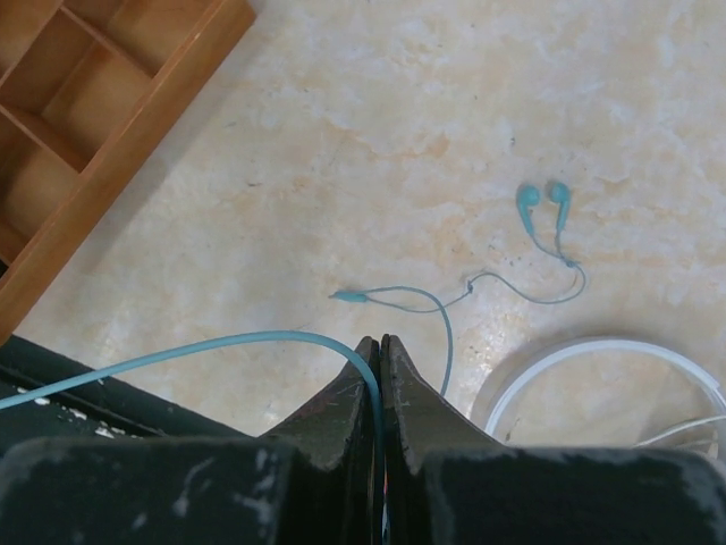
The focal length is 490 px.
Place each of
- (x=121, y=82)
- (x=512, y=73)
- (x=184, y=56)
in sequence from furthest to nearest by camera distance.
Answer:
1. (x=121, y=82)
2. (x=512, y=73)
3. (x=184, y=56)

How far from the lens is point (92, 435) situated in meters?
0.423

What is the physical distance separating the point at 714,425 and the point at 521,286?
17.8cm

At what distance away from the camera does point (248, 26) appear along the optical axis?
38.4 cm

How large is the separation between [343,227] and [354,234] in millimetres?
10

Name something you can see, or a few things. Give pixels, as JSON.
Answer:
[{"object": "thin teal cable", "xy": [196, 346]}]

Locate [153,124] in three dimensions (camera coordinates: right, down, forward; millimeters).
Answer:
(-156, -111, 376)

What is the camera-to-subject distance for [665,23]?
35.7cm

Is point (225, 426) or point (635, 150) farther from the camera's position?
point (225, 426)

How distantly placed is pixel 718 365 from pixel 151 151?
48.4 centimetres

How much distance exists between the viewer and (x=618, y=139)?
0.366m

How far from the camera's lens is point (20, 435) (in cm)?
42.7

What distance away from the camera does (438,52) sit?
1.229 feet

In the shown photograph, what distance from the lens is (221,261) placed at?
40.3cm

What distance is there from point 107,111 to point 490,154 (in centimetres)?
30.4

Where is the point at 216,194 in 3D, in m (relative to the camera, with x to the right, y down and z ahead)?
(-0.116, -0.062, 0.400)

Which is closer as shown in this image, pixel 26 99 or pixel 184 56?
pixel 184 56

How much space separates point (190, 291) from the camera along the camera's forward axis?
408 mm
